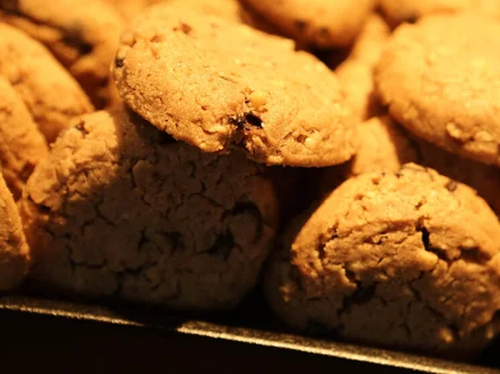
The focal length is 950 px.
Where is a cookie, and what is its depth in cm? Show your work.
Location: (147, 217)
Opposite edges: (28, 192), (272, 240)
Size in pixels = √((272 - 28)² + (240 - 192)²) = 249 px
True size ≈ 5.8 cm
Depth = focal length · true size / size in pixels = 950 · 5.8 / 249 = 22.1 cm
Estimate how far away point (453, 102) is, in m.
0.219
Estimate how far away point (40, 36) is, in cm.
23.9
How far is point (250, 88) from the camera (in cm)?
20.4
